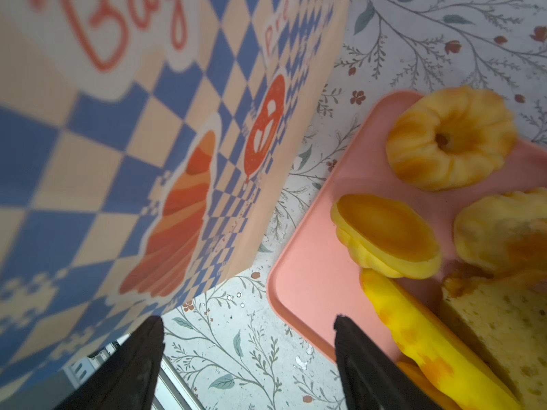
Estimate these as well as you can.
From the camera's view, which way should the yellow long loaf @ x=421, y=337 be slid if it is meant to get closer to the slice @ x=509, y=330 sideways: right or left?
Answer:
right
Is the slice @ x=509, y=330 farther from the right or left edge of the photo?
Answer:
left
